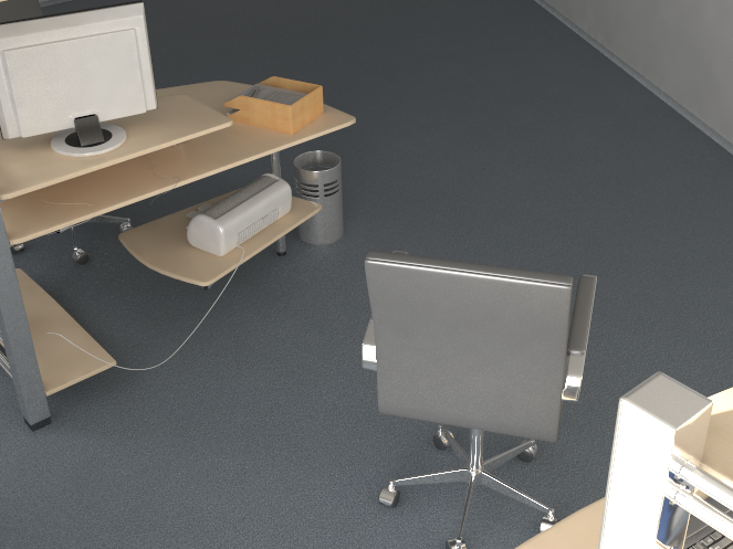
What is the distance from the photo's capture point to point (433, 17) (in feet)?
23.2

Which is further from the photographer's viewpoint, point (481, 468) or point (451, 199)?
point (451, 199)

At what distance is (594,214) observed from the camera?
4584mm

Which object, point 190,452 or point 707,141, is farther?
point 707,141

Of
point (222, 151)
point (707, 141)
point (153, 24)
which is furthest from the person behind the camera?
point (153, 24)

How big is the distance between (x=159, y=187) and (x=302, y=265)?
1.06m

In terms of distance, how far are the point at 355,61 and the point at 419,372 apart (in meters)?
4.13

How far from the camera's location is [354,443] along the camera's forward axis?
3309mm

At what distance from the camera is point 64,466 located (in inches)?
128

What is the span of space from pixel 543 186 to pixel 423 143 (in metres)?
0.77

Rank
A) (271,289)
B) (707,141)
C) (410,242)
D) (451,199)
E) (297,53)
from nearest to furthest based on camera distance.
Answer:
(271,289)
(410,242)
(451,199)
(707,141)
(297,53)

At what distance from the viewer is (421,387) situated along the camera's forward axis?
260 cm

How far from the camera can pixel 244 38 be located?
22.2 ft

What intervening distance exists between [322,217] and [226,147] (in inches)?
33.1

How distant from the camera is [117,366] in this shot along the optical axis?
3.44 meters

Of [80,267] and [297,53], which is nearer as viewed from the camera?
[80,267]

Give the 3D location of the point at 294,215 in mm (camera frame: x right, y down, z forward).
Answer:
(-297, -243, 4056)

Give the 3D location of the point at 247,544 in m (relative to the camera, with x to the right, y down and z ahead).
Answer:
(-0.36, 0.80, 2.95)

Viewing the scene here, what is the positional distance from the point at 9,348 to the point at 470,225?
2.15 metres

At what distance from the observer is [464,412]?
8.55 feet

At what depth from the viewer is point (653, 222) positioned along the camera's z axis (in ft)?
14.8

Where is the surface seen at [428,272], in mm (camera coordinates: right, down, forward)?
(144, -5, 2284)

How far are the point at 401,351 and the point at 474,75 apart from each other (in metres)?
3.89
